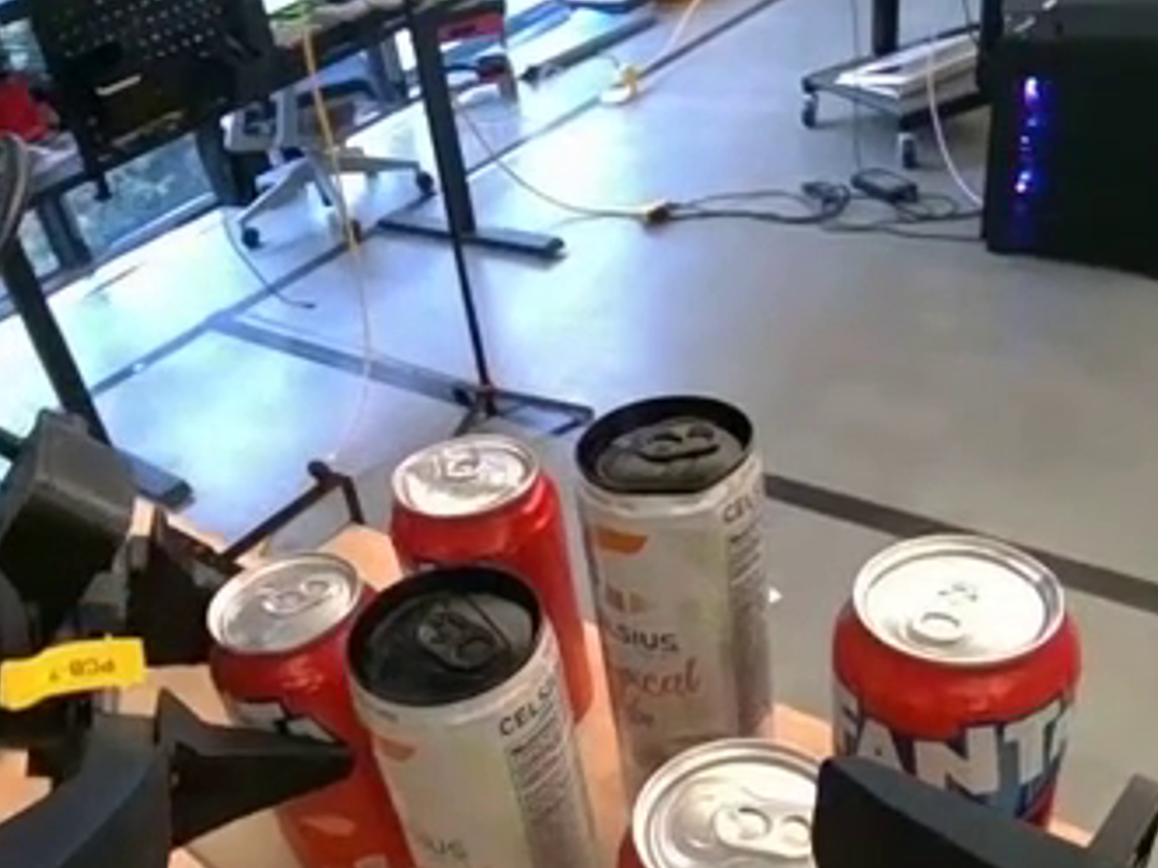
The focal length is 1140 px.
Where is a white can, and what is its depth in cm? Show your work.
Location: (456, 670)
Opposite edges: (401, 818), (583, 780)
Size in pixels = √((583 − 401)² + (818 − 780)²) = 186 px
Real size ≈ 5.2 cm
Depth = focal length × real size ÷ size in pixels = 1140 × 5.2 ÷ 186 = 31.9 cm
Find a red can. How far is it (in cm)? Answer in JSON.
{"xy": [956, 631], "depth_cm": 30.6}
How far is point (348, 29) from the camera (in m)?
2.640
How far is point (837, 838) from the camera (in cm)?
10.2
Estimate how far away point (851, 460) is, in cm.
226.5
